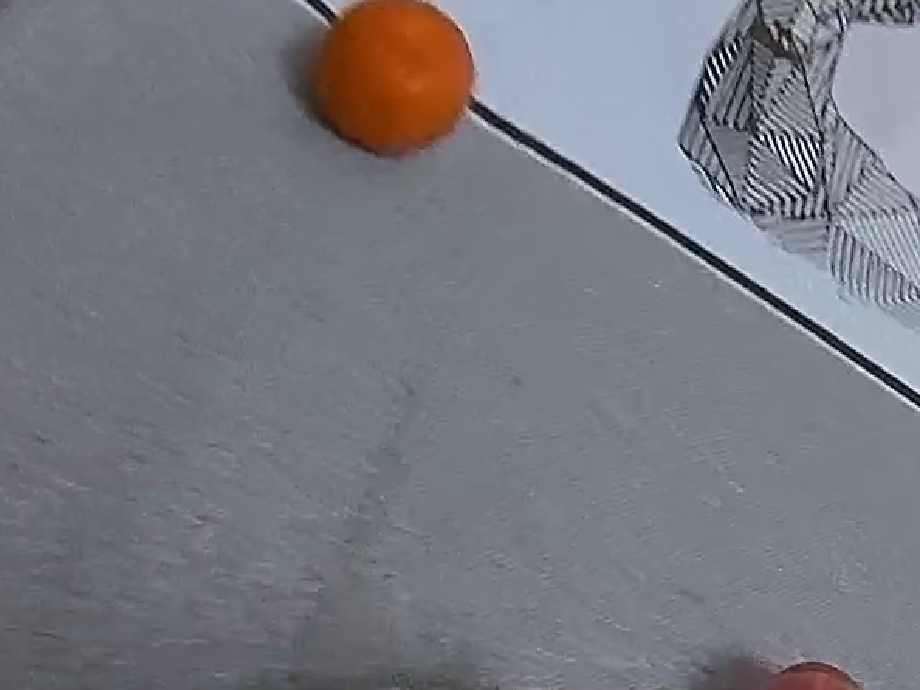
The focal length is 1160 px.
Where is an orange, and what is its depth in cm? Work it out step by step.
Pixel: (394, 75)
Opposite edges: (315, 74), (473, 74)
Size in the image = 473 − 315 = 158 px
True size ≈ 3.5 cm
Distance from the camera = focal length × true size ÷ size in the image = 1160 × 3.5 ÷ 158 = 25.7 cm
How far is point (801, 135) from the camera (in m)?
0.344
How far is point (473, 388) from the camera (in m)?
0.236
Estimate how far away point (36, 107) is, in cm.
21.1
